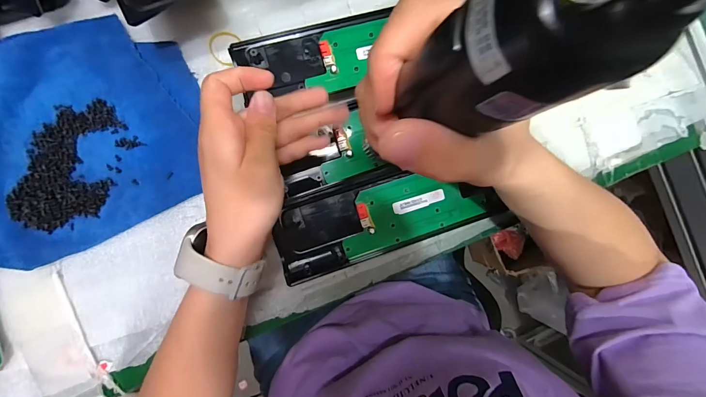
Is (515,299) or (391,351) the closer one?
(391,351)

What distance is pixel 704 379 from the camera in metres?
0.207

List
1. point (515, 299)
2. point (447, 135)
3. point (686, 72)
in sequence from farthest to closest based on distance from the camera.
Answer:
1. point (515, 299)
2. point (686, 72)
3. point (447, 135)

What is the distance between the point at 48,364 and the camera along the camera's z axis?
0.274m

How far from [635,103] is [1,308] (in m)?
0.607

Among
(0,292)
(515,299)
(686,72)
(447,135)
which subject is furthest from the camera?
(515,299)

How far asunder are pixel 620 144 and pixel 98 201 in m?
0.491

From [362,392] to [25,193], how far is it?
32.2 cm

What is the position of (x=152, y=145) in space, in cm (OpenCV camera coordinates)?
(-17.0, -4.5, 28.5)

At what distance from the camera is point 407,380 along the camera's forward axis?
0.953 feet

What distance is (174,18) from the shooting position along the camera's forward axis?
29.1cm

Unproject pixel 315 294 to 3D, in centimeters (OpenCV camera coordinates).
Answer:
(-3.5, 8.9, 31.1)

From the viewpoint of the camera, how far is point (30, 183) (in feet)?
0.888

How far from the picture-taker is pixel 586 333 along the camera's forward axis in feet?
0.875

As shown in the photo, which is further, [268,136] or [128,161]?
[128,161]

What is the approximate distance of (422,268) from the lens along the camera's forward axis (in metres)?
0.512

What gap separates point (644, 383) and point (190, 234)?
12.28 inches

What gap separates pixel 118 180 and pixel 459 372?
323 millimetres

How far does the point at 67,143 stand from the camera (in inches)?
10.93

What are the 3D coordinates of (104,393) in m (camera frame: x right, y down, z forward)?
(-0.209, 0.163, 0.282)

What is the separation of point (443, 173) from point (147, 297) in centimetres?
27.9

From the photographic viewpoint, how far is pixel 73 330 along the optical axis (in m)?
0.277

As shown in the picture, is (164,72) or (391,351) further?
(391,351)
